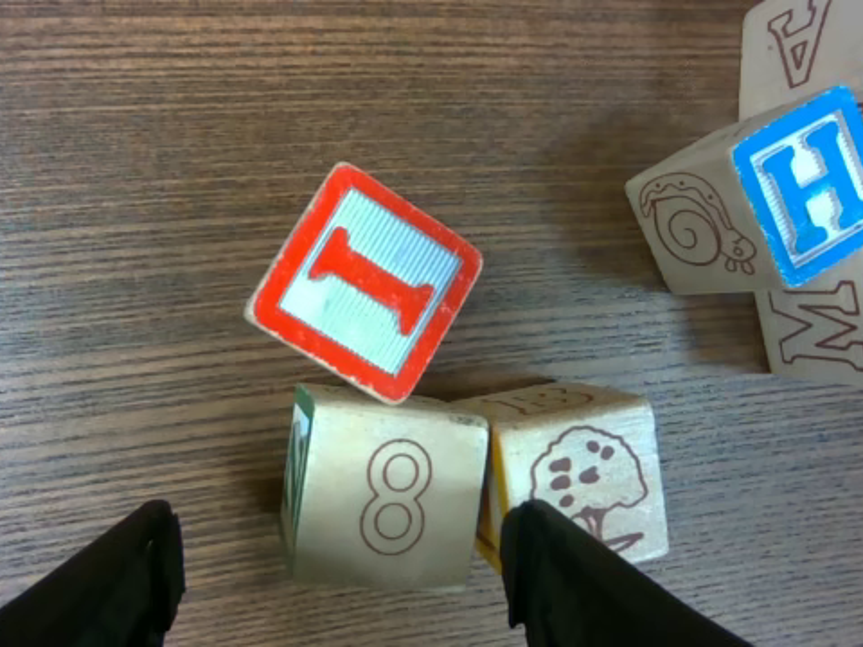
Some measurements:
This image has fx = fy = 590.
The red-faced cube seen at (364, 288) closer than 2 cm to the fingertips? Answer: nope
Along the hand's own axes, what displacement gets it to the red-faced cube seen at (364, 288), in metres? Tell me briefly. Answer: It's 0.003 m right, 0.036 m up and 0.017 m forward.
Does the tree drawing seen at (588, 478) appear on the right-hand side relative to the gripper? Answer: yep
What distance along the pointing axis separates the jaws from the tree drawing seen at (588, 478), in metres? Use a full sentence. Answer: Counting only the direction the gripper points, the tree drawing seen at (588, 478) is ahead of the jaw tips by 0.009 m.
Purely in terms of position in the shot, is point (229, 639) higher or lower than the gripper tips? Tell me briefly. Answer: Point (229, 639) is lower in the shot.
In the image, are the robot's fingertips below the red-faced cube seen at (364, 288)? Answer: Yep.
